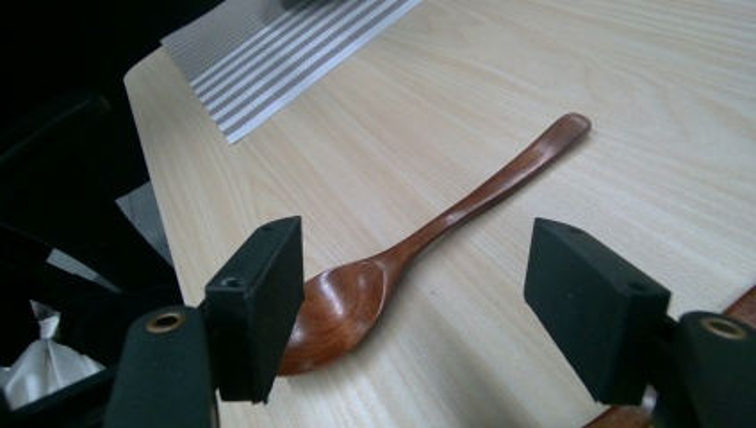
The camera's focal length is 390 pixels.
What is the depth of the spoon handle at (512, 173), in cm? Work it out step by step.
Actual span ≈ 11.2 cm
Opposite edges: (394, 264), (585, 118)
Apparent span = √((585 - 394)² + (264 - 118)²) = 240 px
Depth = focal length × actual span / apparent span = 390 × 11.2 / 240 = 18.2 cm
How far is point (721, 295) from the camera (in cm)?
12.8
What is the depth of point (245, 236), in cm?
23.1
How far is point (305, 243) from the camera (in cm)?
21.0
